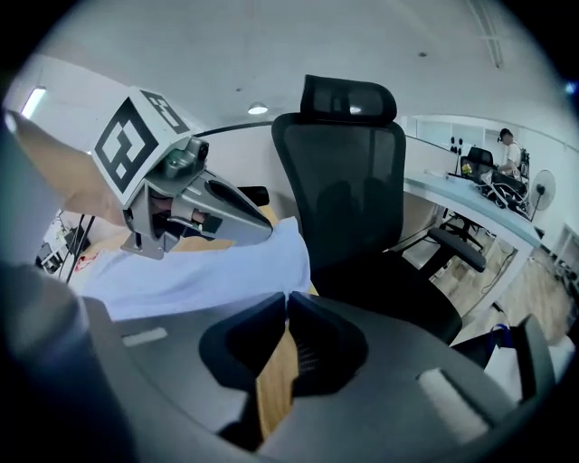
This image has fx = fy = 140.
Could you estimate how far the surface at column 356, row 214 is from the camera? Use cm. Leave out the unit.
45.2
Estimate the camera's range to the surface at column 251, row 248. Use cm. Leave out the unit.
15.3
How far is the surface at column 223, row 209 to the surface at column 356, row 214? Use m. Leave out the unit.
0.445
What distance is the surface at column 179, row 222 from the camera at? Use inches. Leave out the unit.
4.4
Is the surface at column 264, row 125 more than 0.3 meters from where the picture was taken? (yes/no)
Yes.
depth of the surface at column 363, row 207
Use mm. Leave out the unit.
447
